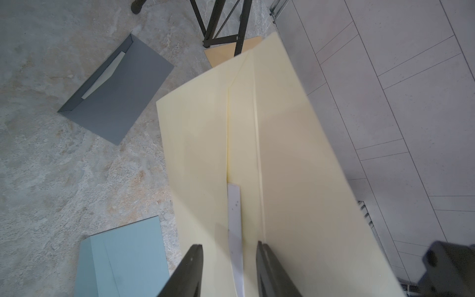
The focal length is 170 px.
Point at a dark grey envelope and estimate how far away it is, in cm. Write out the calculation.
Pixel: (107, 112)
Opposite edges: (87, 128), (147, 45)
Span in the image = √((147 - 87)² + (128 - 45)²) = 102 px
Real span ≈ 21.2 cm
Distance = focal length × real span / span in the image = 170 × 21.2 / 102 = 35.3 cm
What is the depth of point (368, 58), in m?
0.453
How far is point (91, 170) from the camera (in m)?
0.298
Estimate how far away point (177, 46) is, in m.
0.408
